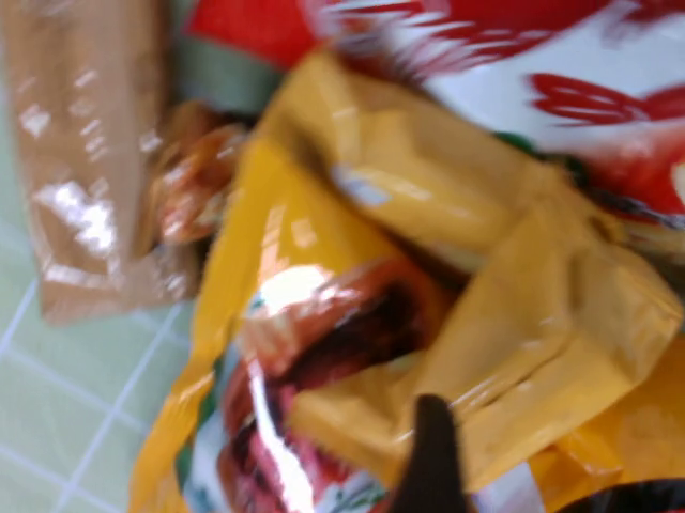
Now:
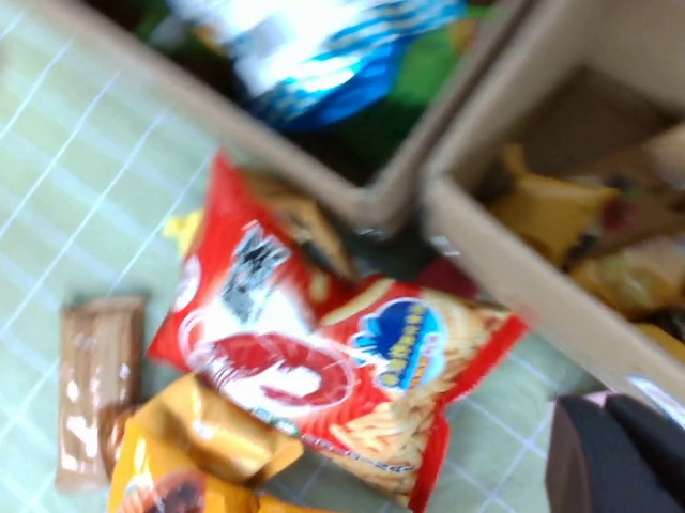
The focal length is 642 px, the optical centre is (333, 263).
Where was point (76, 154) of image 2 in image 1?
out of view
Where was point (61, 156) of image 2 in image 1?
out of view
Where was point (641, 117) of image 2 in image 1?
out of view
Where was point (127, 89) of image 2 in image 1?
out of view
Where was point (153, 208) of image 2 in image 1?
out of view
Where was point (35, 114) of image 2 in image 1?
out of view
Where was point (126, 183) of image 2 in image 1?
out of view
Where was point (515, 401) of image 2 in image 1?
out of view
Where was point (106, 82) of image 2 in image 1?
out of view
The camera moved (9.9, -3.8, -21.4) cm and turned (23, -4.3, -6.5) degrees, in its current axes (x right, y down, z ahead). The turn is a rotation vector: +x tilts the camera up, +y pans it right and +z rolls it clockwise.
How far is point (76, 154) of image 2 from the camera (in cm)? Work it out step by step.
Same point in image 1: out of view, so can't triangulate
Depth by eye ≈ 45.3 cm
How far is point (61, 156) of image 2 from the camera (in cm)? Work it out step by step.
Same point in image 1: out of view, so can't triangulate
Depth by eye ≈ 45.4 cm
